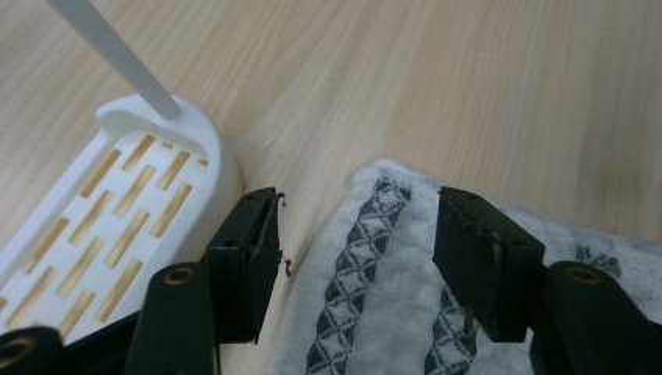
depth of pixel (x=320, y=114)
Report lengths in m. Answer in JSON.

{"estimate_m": 0.15}

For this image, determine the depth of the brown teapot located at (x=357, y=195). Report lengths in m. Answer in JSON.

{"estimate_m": null}

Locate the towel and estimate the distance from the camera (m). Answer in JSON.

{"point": [375, 274], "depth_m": 0.12}

